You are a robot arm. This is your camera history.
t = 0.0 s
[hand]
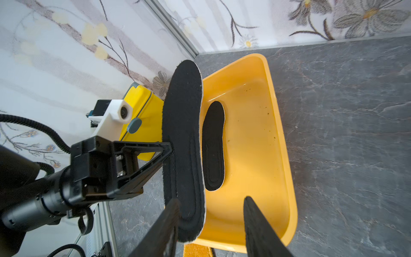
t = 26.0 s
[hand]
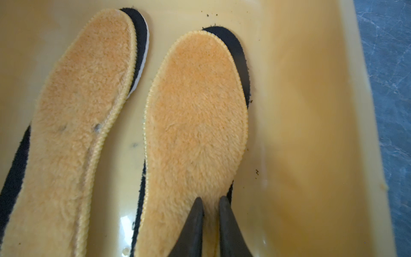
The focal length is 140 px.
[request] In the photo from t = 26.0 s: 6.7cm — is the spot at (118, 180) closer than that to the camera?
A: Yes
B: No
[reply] B
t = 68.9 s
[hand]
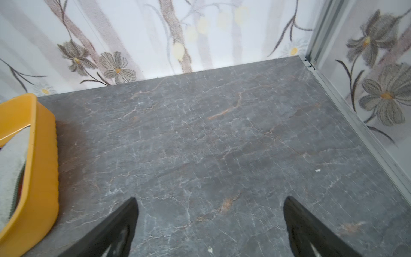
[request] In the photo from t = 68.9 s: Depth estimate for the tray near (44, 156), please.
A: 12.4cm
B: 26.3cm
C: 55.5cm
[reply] B
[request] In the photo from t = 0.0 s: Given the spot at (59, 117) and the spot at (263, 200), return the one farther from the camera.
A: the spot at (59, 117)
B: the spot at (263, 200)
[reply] A
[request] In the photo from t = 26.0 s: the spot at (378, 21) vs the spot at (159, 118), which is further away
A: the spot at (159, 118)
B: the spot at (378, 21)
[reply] B
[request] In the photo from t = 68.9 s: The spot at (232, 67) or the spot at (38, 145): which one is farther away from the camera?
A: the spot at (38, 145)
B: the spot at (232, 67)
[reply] B
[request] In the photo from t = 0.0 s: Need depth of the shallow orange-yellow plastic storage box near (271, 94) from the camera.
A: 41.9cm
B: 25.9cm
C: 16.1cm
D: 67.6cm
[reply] B
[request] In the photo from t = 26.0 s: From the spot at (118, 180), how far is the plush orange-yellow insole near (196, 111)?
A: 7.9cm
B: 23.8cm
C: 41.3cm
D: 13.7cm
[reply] A
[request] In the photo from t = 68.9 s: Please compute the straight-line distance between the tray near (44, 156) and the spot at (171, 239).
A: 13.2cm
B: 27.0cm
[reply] B
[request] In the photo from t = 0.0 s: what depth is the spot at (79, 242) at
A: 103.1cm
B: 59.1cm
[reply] B
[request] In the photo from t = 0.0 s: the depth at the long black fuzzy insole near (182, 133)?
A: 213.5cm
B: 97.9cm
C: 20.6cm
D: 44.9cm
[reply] C
